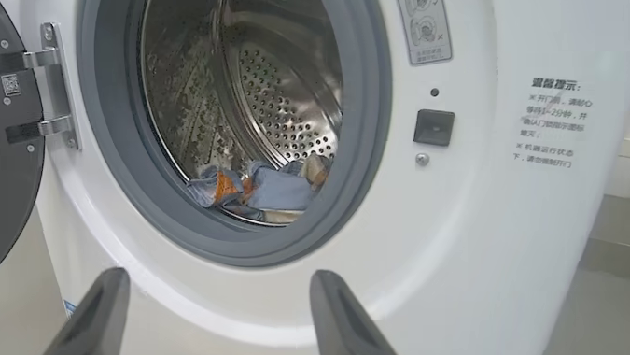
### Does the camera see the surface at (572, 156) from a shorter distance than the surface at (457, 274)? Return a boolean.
true

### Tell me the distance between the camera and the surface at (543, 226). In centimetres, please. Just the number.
29.0

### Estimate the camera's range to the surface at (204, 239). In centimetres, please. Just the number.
45.7

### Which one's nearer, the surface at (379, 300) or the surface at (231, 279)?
surface at (379, 300)

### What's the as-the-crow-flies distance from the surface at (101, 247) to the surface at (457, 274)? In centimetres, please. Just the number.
40.4

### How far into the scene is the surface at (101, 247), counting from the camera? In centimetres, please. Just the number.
51.9

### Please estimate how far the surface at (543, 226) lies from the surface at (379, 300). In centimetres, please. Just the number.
12.9

